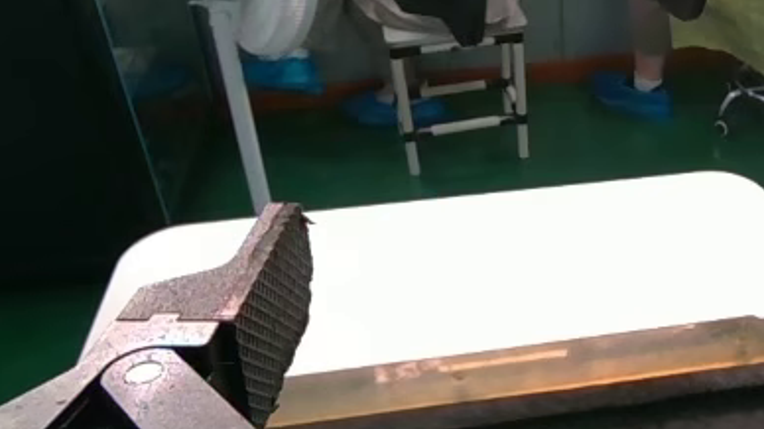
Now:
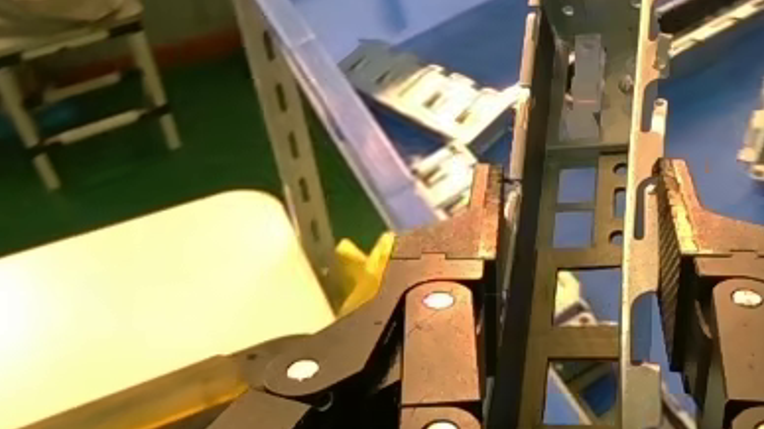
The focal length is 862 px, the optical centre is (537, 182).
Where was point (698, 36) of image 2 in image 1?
out of view
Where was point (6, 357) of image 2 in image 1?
[523, 278]
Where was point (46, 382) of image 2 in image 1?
[563, 308]
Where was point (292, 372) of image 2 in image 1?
on the gripper
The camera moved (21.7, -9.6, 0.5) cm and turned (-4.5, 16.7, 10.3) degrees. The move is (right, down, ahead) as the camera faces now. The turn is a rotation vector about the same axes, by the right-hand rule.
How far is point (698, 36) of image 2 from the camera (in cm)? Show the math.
Same point in image 1: out of view, so can't triangulate
Depth ≈ 41.5 cm
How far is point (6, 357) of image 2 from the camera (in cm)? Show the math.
Same point in image 1: (523, 278)
Lens distortion: small
Corrected for the turn = (523, 278) rotated by (4.5, -16.7, -10.3) degrees = (278, 237)
Parallax in x = 278 - 6 = 272 px
Pixels from centre = 278 - 537 = -259 px
Depth = (focal length * move right - pixels from centre * move ahead) / parallax = (862 * 21.7 - (-259) * 0.5) / 272 = (18705.4 - (-129.5)) / 272 = 18834.9 / 272 = 69.2 cm
